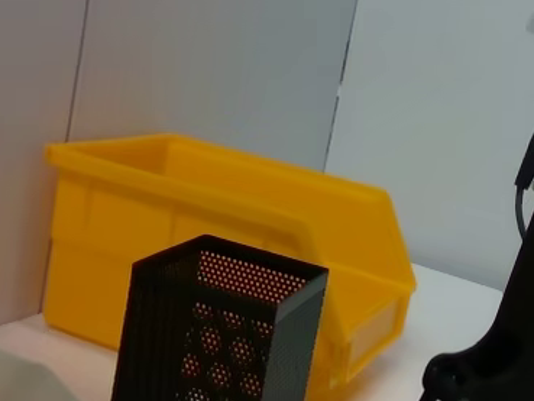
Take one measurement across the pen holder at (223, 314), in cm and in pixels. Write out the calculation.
Actual size ≈ 9.7 cm
Edges: (119, 353), (307, 383)
Size in pixels = √((307 - 119)² + (383 - 353)²) = 190 px
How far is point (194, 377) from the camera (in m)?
0.394
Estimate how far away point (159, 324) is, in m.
0.395
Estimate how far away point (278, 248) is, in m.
0.507
